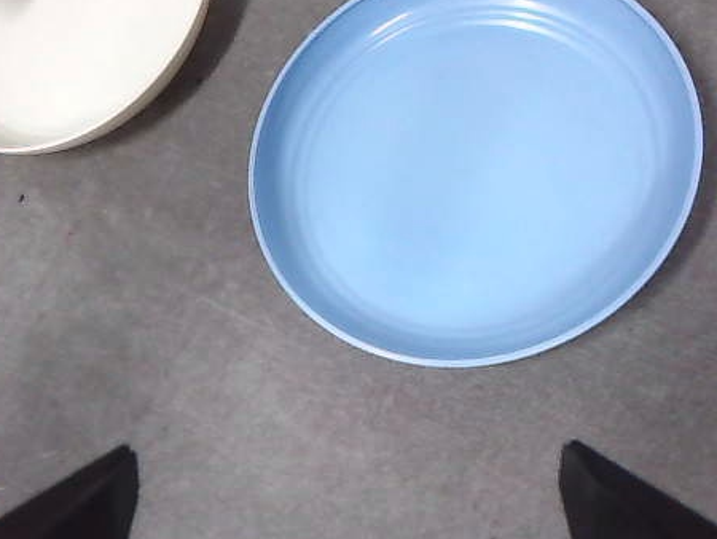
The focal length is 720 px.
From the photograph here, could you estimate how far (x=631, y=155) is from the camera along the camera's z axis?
0.321 m

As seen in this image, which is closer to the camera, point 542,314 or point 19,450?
point 542,314

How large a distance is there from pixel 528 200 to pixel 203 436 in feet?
0.616

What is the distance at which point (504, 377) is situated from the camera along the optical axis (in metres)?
0.313

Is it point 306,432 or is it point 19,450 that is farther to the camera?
point 19,450

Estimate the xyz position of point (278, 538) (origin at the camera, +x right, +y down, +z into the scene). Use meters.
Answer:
(-0.036, 0.120, 0.316)

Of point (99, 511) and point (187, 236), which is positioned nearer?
point (99, 511)

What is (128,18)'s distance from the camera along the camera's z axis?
1.356 feet

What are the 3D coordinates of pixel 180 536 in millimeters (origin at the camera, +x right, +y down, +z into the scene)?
(-82, 123, 327)

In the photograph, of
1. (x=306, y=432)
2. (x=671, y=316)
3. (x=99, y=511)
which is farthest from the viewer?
(x=306, y=432)

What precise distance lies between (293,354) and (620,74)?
19.8 centimetres

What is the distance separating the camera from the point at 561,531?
28.8 centimetres

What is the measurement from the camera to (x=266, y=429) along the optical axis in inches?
13.10

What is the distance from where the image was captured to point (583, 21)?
340mm

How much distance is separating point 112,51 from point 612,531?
389 millimetres

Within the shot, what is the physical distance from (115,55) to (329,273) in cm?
18.6

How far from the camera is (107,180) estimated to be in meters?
0.398

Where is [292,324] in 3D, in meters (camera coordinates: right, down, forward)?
(-0.032, 0.027, 0.346)

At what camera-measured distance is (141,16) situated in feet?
1.348

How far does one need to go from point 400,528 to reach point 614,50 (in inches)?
9.19

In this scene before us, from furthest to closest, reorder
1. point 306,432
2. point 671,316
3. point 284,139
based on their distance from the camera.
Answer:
point 284,139 > point 306,432 > point 671,316

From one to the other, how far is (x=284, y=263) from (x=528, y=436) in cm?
13.4

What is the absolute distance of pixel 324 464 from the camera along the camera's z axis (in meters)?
0.321
